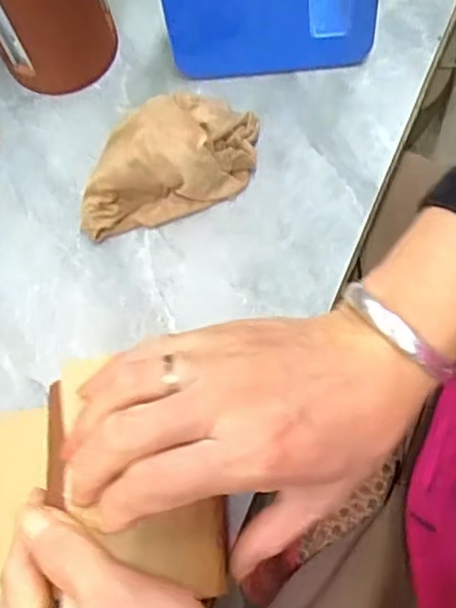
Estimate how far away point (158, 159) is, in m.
0.368
